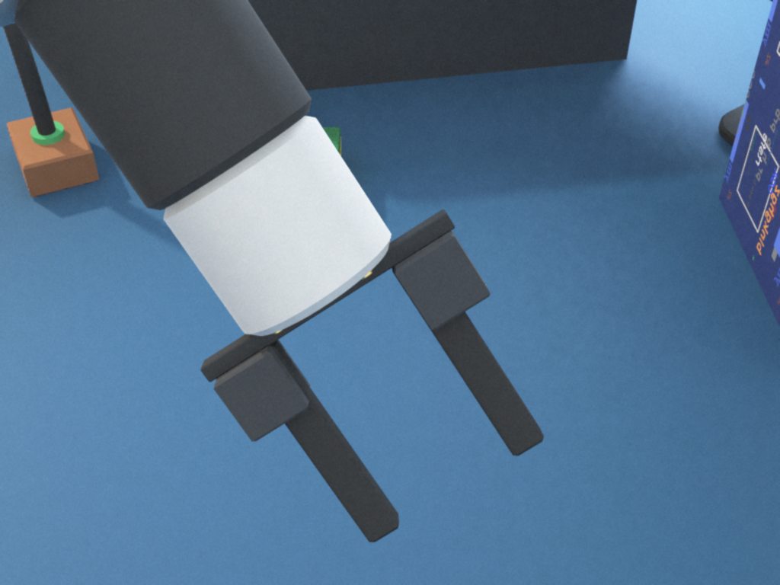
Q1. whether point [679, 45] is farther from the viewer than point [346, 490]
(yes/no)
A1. yes

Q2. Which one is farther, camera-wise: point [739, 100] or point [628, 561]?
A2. point [739, 100]

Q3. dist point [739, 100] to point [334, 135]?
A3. about 350 millimeters

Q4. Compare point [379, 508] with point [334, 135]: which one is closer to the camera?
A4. point [379, 508]

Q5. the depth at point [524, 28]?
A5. about 885 millimeters

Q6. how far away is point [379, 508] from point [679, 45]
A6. about 699 millimeters

